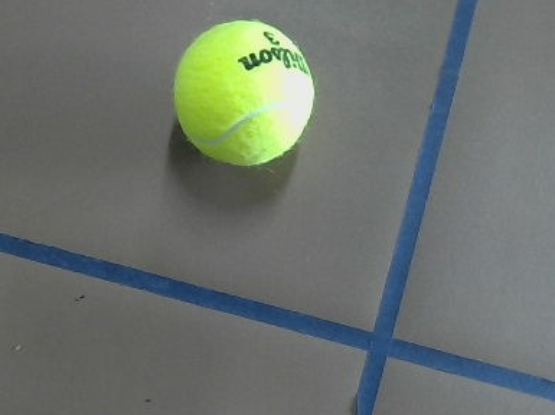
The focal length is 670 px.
Give me the range from the camera to the ball at pixel (x=244, y=81). Depth: 29.8 centimeters.
Not the length, the width: how wide is the ball at pixel (x=244, y=81)? My estimate is 6.6 centimeters.
